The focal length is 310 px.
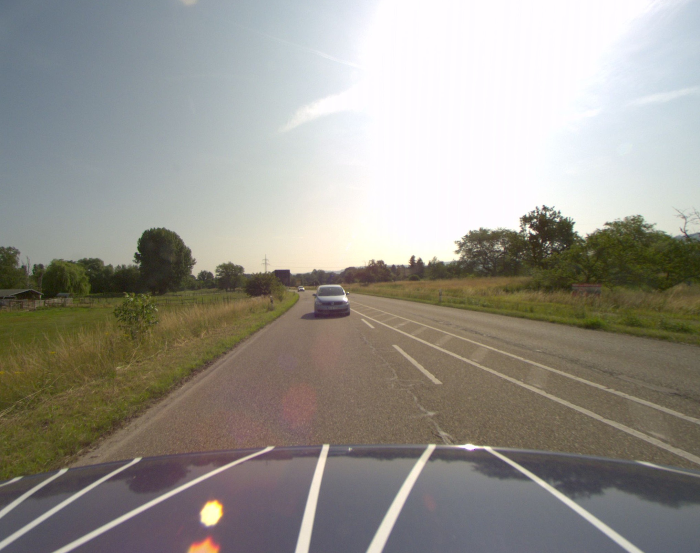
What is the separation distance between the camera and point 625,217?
40939mm

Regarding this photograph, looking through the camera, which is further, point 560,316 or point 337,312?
point 337,312

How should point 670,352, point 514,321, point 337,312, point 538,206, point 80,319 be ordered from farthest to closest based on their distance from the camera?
point 538,206 > point 80,319 > point 337,312 > point 514,321 > point 670,352

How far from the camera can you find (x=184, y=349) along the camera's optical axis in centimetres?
902

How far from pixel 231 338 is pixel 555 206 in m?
42.2

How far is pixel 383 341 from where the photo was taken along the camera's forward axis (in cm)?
890

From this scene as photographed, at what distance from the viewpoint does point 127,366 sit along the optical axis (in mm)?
6590

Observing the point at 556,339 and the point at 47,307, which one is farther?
the point at 47,307

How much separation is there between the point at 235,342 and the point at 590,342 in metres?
9.25

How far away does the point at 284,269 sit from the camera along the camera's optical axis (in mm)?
64224

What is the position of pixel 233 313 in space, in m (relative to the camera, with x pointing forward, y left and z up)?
(15.45, 5.99, -1.89)

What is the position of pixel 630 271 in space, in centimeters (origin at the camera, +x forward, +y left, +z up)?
(2050, -1689, 21)

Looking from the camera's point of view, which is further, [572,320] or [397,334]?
[572,320]

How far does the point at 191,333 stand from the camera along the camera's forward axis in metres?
10.5

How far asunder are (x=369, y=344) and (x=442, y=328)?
3808 millimetres

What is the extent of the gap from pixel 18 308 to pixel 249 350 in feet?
232

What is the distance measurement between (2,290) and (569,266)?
303ft

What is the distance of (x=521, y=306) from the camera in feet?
51.7

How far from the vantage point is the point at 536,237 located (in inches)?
1491

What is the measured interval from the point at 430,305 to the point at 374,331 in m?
11.1

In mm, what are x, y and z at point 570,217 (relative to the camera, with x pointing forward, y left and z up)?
(41389, -27003, 7116)

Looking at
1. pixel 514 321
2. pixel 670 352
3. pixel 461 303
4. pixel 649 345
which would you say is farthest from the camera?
pixel 461 303

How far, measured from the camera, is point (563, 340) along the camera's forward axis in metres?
8.52
